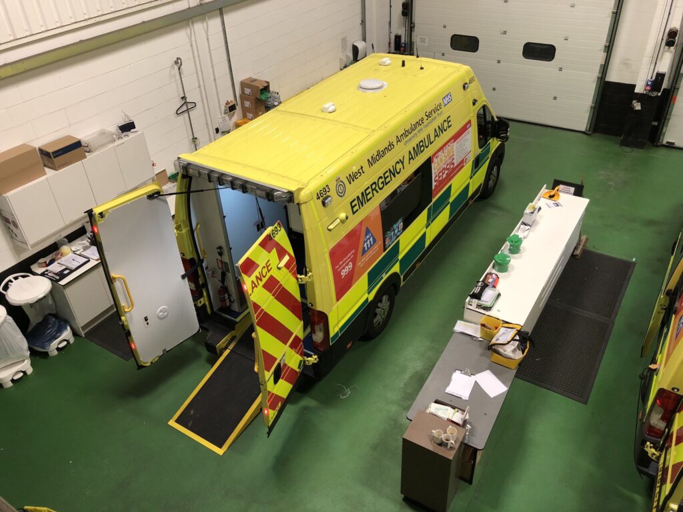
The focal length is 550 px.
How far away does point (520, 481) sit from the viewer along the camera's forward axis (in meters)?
4.66

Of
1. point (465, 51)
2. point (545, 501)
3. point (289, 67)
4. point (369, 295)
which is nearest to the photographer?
point (545, 501)

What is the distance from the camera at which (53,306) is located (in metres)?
6.28

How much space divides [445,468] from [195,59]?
5.87 m

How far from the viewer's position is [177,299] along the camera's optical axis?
548 centimetres

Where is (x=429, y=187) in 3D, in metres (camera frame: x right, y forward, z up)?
(0.98, 6.04, 0.76)

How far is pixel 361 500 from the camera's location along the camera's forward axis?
460 centimetres

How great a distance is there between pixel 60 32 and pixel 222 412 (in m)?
4.22

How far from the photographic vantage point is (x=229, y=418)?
17.2ft

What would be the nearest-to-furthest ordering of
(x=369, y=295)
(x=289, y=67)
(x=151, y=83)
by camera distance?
(x=369, y=295), (x=151, y=83), (x=289, y=67)

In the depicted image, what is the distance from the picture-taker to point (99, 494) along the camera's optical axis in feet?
15.5

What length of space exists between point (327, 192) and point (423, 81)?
8.27 feet

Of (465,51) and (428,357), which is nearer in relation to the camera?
(428,357)

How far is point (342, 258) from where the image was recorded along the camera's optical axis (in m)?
4.89

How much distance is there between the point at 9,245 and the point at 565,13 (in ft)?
29.6

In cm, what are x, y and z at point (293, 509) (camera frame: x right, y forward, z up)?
(-40, 456, -211)

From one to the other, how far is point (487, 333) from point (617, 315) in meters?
2.34

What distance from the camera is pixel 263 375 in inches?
169

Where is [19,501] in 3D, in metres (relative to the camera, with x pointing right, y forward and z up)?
(-2.78, 4.73, -2.13)

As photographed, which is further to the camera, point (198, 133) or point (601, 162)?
point (601, 162)

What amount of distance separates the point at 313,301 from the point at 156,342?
1.80 m

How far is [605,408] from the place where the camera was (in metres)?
5.22
